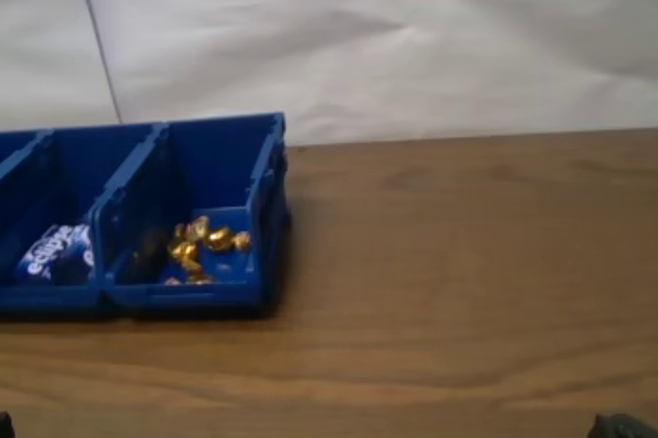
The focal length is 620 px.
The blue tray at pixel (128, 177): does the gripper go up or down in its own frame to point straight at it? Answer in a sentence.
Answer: The gripper should go down.
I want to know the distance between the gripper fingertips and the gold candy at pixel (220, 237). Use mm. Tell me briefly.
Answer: Something like 364 millimetres.
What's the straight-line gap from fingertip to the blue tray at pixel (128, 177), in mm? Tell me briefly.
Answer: 326 millimetres, roughly.
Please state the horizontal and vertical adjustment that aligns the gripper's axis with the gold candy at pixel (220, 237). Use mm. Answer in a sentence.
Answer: Move 70 millimetres left and 149 millimetres down.
